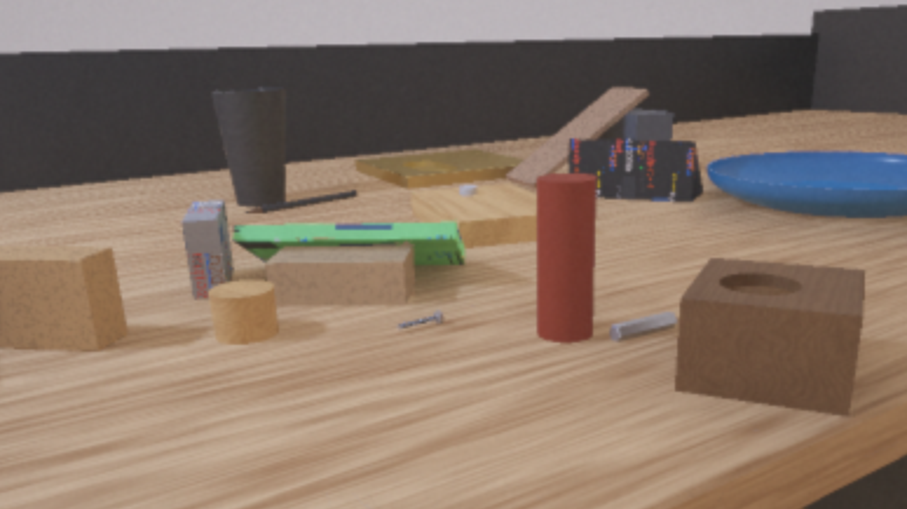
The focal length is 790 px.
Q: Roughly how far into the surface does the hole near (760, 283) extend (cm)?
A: 0.6 centimetres
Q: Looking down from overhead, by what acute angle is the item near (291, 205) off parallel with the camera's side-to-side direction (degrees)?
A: 43°
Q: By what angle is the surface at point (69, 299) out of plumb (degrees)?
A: 0°
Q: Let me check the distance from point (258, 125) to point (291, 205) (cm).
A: 7.9 centimetres
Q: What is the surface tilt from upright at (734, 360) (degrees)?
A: 0°
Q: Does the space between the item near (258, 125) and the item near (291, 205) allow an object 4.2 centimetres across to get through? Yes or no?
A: no
